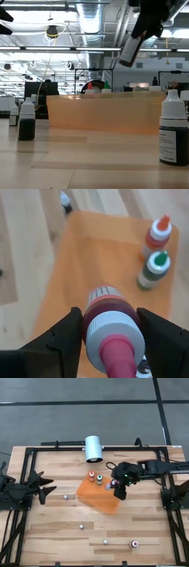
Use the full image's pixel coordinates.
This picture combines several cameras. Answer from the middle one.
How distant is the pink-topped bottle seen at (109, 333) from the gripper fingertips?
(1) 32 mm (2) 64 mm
(1) 32 mm
